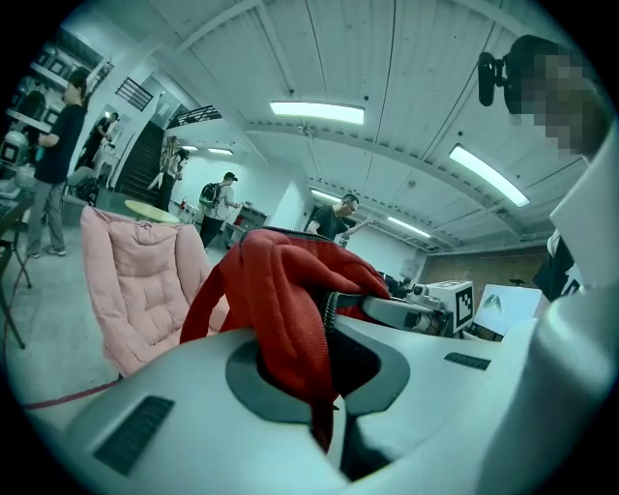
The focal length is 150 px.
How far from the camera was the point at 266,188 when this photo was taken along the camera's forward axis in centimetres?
367.4

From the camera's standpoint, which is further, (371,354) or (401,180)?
(401,180)

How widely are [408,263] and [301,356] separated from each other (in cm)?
561.1

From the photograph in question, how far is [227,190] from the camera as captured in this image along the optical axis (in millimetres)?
2353

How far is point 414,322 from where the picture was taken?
0.158 m

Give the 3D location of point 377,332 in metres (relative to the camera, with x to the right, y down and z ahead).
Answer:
(0.039, 0.052, 0.074)

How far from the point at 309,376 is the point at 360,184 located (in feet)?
12.682

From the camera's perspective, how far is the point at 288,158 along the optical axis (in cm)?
352.5

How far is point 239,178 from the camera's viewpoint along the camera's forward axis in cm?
378.8

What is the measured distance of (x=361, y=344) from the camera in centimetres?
6.6

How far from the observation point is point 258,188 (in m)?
3.695

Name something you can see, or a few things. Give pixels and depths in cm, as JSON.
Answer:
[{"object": "red backpack", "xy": [289, 329], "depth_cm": 7.0}]

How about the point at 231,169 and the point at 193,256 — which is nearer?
the point at 193,256

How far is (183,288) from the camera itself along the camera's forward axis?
24.05 inches

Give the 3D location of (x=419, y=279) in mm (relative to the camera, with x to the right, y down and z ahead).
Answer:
(3860, 1294, 4493)

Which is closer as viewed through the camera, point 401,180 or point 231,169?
point 401,180

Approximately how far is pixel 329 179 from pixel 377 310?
414.7 cm

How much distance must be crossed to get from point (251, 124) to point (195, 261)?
129.97 inches
